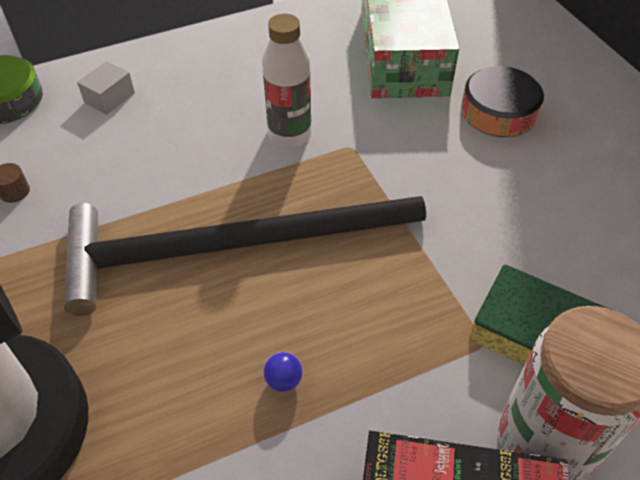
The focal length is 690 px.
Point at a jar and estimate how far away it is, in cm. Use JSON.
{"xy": [576, 390], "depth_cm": 41.4}
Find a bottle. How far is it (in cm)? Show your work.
Position in the image: (287, 83)
Opposite edges: (264, 81), (310, 78)
Span in pixels = √((310 − 264)² + (81 − 78)²) = 46 px
Physical span ≈ 4.5 cm
Distance = focal length × physical span / span in pixels = 690 × 4.5 / 46 = 67.5 cm
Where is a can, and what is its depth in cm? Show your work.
Position in the image: (502, 101)
Opposite edges: (464, 92), (539, 110)
Span in pixels = √((539 − 464)² + (110 − 92)²) = 77 px
Physical span ≈ 8.0 cm
Distance = focal length × physical span / span in pixels = 690 × 8.0 / 77 = 71.7 cm
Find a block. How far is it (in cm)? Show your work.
Position in the image: (106, 87)
Opposite edges: (85, 103), (128, 72)
Span in pixels = √((128 − 85)² + (103 − 72)²) = 53 px
Physical span ≈ 6.0 cm
Distance = focal length × physical span / span in pixels = 690 × 6.0 / 53 = 78.1 cm
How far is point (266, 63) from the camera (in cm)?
67.0
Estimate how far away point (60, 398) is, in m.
0.524
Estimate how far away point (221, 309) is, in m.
0.615
